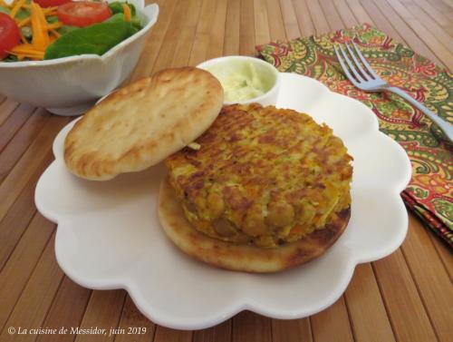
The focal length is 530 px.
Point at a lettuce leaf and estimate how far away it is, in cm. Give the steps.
Location: (91, 39)
Opposite edges: (44, 53), (135, 27)
Size in pixels = √((135 − 44)² + (53 − 27)²) = 95 px
Real size ≈ 7.1 cm
Depth = focal length × real size / size in pixels = 530 × 7.1 / 95 = 39.6 cm
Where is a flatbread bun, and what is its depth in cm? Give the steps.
Location: (242, 251)
Opposite edges: (164, 229), (323, 251)
Size in pixels = √((323 − 164)² + (251 − 229)²) = 161 px
Real size ≈ 8.6 cm
Depth = focal length × real size / size in pixels = 530 × 8.6 / 161 = 28.3 cm
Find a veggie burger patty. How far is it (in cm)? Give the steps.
Location: (263, 176)
Opposite edges: (168, 181), (351, 172)
Size in pixels = √((351 − 168)² + (181 − 172)²) = 183 px
Real size ≈ 10.0 cm
Depth = focal length × real size / size in pixels = 530 × 10.0 / 183 = 29.0 cm
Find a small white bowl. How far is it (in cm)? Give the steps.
Location: (258, 68)
Opposite edges: (210, 59), (278, 91)
Size in pixels = √((278 − 210)² + (91 − 59)²) = 75 px
Real size ≈ 5.5 cm
Depth = focal length × real size / size in pixels = 530 × 5.5 / 75 = 38.9 cm
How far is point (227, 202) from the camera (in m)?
0.276
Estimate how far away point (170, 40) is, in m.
0.545
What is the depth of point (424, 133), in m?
0.376
